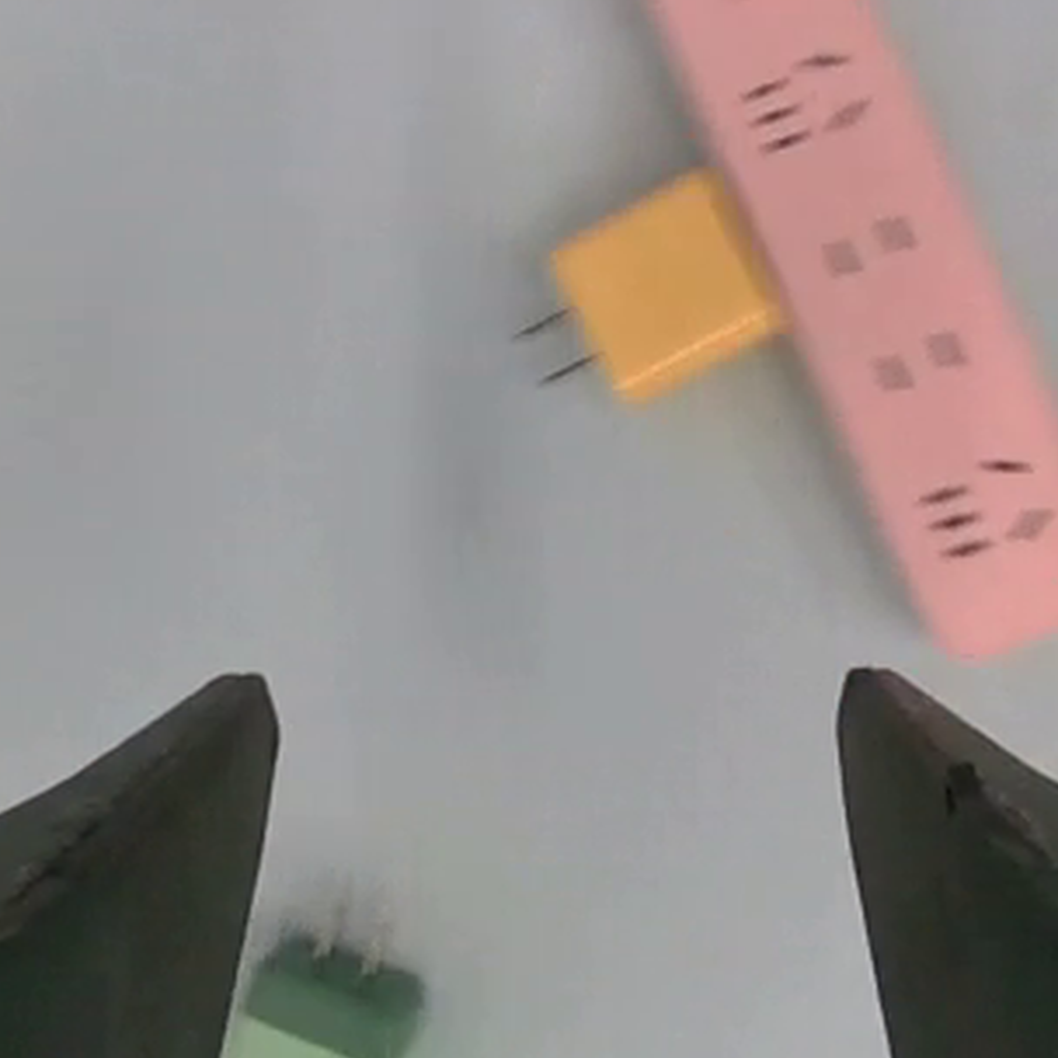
Q1. If a robot used the pink power strip's position as its estimate of where the yellow plug is, which way would that estimate be off in the image, left or right?
A1. right

Q2. If you stood beside the camera facing the same way as the lens, which side is the pink power strip on, right or left?
A2. right

